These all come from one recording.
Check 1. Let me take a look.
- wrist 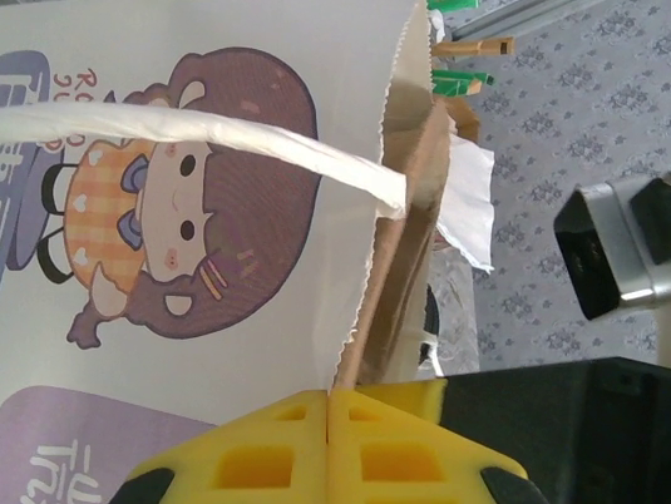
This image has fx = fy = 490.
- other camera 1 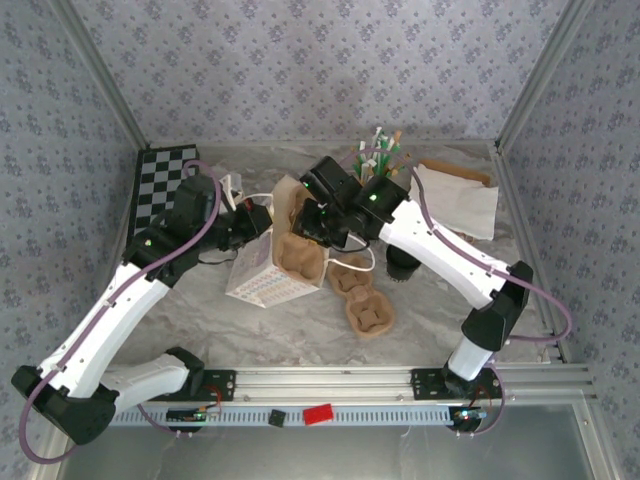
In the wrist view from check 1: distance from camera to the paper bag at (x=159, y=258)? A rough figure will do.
11 centimeters
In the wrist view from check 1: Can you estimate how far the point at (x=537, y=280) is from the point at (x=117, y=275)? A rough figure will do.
77 centimeters
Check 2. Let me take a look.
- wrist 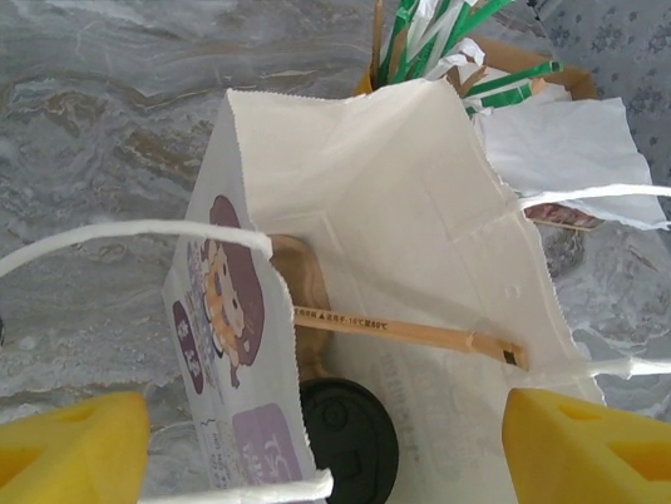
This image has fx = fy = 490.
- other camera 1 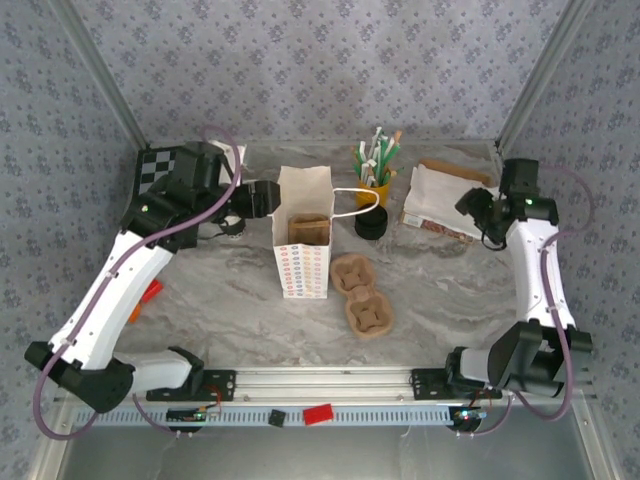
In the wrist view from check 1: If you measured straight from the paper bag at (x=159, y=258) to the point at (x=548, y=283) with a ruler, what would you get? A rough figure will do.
76 centimeters
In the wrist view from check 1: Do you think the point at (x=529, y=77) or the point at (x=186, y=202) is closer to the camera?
the point at (x=186, y=202)
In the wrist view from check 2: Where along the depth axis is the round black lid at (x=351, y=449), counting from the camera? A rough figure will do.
30 centimeters
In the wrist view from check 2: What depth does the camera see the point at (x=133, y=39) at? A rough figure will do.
49 centimeters
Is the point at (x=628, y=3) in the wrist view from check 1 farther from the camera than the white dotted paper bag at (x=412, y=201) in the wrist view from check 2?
yes
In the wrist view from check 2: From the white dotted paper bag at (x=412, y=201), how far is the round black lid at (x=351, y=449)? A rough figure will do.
15 centimeters
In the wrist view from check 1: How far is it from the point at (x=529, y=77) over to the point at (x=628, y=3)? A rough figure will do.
16 centimeters
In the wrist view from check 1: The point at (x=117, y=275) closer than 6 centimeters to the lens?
no
